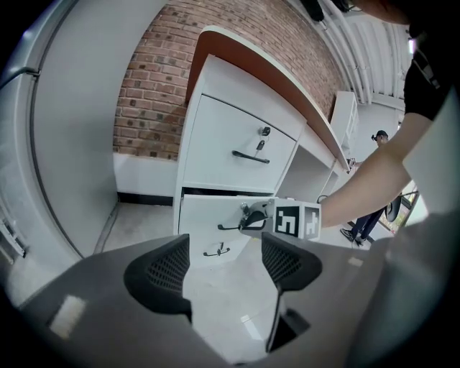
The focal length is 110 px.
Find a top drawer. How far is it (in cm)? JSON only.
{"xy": [224, 129], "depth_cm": 20.8}
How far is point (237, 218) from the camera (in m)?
0.347
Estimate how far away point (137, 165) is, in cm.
57.2
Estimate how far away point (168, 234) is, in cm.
56.0
